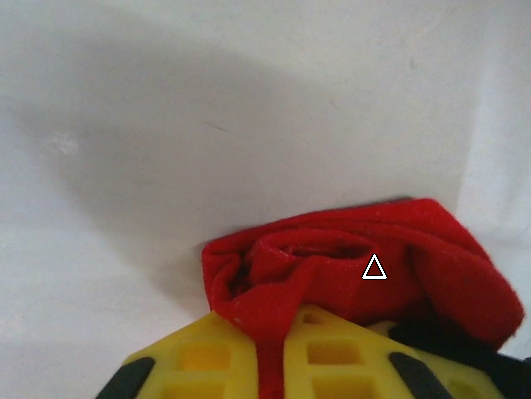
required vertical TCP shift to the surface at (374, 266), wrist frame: 1.9 centimetres up
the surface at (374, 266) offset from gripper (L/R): 2.7 centimetres to the right
